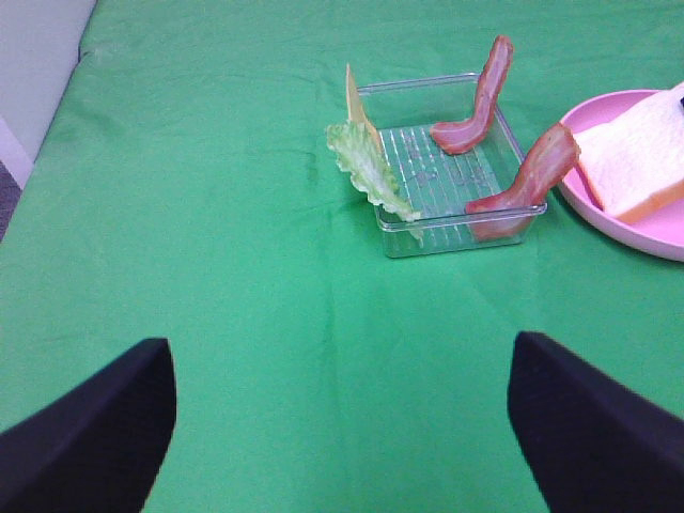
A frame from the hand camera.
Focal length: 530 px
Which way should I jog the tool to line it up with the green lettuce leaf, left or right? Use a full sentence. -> In the photo, the green lettuce leaf is found to the right of the gripper.
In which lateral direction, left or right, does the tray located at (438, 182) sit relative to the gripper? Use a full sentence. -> Relative to the end effector, the tray located at (438, 182) falls on the right.
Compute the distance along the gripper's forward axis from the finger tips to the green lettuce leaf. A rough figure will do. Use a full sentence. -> Depth-wise, along the approach, the green lettuce leaf lies in front of the fingers by 33 cm.
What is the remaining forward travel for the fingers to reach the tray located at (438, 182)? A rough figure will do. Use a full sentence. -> Ignoring sideways offset, the tray located at (438, 182) is ahead of the fingertips along the approach axis by 39 cm.
